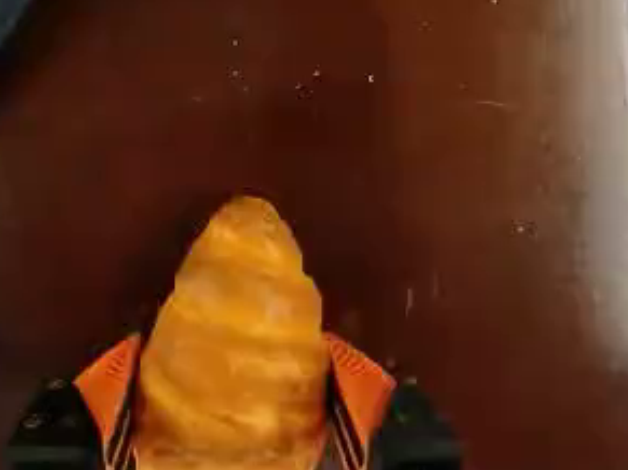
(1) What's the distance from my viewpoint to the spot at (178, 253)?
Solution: 18.0cm.
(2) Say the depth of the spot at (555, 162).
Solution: About 19.0cm from the camera.
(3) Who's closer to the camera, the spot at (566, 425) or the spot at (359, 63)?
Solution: The spot at (359, 63) is closest.
